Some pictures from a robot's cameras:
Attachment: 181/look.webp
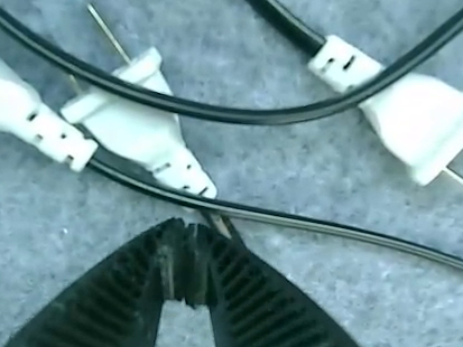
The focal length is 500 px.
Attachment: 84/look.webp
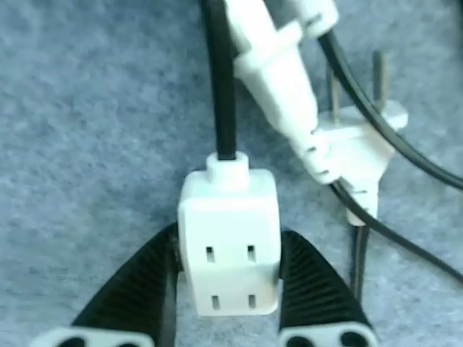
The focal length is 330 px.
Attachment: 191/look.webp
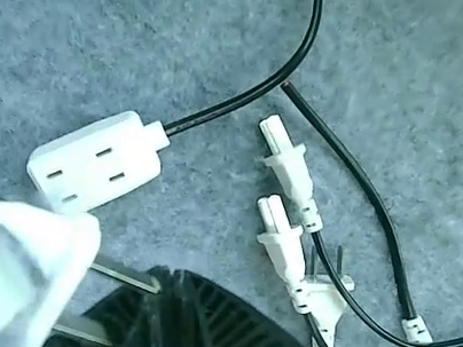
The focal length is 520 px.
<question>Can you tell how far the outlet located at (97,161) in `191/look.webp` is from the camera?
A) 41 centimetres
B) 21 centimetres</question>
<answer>B</answer>
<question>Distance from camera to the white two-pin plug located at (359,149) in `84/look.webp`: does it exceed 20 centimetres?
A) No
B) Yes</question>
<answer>A</answer>
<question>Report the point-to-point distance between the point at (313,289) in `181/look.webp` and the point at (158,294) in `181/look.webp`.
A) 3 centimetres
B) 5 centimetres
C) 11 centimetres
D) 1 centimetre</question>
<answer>B</answer>
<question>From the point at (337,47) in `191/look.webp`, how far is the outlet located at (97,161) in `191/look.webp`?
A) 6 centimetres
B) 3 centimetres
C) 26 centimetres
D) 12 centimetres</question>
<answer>D</answer>
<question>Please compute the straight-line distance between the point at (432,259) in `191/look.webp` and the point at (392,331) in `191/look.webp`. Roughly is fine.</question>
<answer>4 centimetres</answer>
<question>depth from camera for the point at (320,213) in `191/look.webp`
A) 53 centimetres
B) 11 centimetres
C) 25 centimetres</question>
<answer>C</answer>
